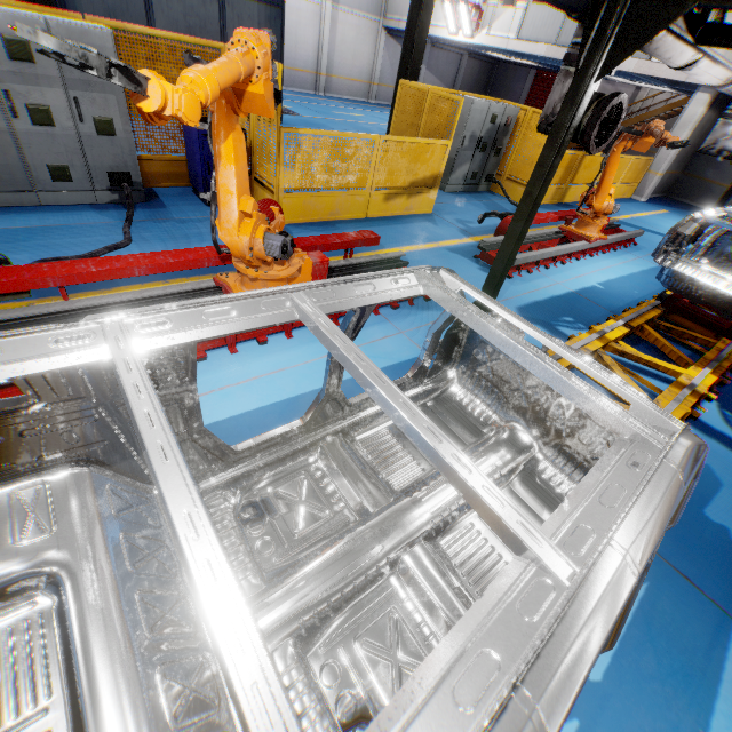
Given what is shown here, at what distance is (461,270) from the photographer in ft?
21.3

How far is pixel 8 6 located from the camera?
184 inches

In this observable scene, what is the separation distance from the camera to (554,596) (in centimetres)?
76

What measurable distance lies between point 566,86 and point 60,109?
6517 millimetres

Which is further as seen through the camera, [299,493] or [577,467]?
[577,467]

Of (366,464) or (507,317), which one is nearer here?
(507,317)

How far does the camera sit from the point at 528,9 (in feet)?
52.9

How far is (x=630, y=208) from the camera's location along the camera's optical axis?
13.5m

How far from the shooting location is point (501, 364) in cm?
287

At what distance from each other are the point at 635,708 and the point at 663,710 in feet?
0.61

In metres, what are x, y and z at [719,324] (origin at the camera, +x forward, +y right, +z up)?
(5.77, 5.58, 0.66)

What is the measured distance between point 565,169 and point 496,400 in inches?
447

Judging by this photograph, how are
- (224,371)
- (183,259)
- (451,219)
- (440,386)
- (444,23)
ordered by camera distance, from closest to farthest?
(440,386), (224,371), (183,259), (451,219), (444,23)

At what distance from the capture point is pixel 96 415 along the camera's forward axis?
1.53m

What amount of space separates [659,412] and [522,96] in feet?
118

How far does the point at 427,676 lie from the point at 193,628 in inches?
51.8

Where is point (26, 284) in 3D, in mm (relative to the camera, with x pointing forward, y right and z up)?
(3197, -2962, 714)

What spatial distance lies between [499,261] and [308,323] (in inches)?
170

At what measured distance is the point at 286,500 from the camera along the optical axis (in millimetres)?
2396

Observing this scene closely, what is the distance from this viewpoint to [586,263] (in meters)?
7.99

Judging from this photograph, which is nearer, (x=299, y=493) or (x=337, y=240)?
(x=299, y=493)

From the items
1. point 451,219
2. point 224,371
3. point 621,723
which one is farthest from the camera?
point 451,219

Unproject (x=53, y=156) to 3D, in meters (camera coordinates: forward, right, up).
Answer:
(5.22, -4.46, 2.99)
